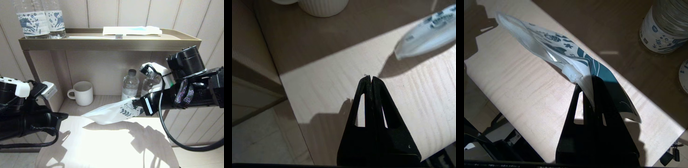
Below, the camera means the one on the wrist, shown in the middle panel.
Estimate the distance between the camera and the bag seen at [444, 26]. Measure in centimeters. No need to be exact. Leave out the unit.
16
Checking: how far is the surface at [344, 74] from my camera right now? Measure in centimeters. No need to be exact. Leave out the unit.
23
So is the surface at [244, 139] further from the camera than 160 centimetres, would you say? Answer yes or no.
No
